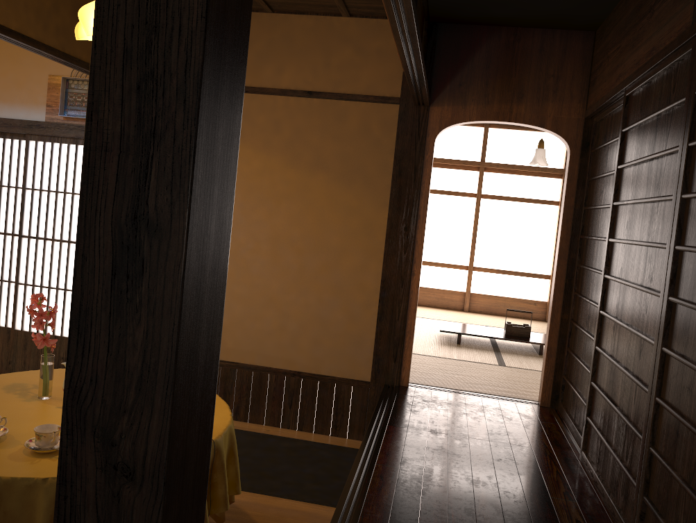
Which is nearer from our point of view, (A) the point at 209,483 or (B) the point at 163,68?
(B) the point at 163,68

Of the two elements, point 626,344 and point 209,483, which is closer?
point 209,483

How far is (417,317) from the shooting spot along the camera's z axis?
7.63 metres

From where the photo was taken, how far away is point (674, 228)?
2.31 meters

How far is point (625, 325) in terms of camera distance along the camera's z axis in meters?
2.81

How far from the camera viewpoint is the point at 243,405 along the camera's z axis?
4657 millimetres

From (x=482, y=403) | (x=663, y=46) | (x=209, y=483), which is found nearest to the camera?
(x=209, y=483)

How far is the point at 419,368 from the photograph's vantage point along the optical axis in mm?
5038

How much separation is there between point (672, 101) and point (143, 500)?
8.66 ft

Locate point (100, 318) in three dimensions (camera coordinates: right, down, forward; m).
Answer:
(-0.22, 0.05, 0.55)

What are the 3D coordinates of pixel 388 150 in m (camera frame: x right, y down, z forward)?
(0.29, -0.79, 4.37)

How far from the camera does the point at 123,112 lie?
54 cm

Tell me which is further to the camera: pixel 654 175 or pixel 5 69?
pixel 5 69

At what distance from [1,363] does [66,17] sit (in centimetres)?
282

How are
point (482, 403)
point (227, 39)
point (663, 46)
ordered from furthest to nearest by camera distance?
point (482, 403)
point (663, 46)
point (227, 39)

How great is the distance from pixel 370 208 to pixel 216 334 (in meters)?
3.82

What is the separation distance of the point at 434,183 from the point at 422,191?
845cm

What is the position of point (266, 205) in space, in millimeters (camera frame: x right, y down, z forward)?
(-600, -416, 4536)

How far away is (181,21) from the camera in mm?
521

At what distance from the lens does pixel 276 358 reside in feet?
15.1

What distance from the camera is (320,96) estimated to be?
441 centimetres

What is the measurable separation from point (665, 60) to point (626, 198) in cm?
71

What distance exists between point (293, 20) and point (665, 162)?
2.87 meters
